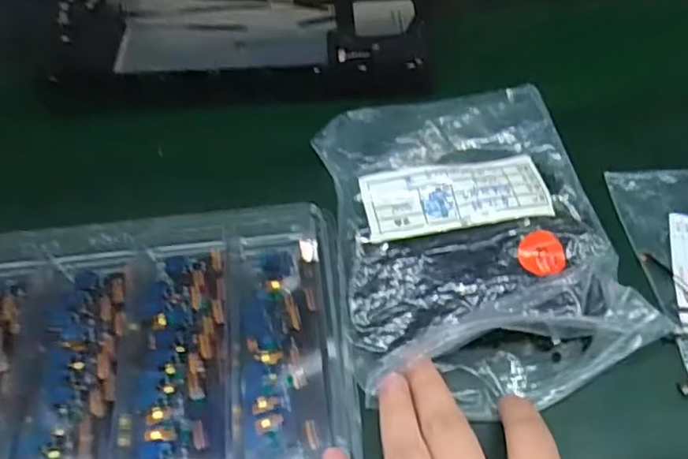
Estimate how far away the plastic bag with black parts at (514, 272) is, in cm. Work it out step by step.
Opposite edges: (440, 100), (496, 420)
True span ≈ 16.6 cm
Apparent span = √((496 - 440)² + (420 - 100)²) = 325 px
Focal length ≈ 630 px
Distance = focal length · true span / apparent span = 630 · 16.6 / 325 = 32.2 cm
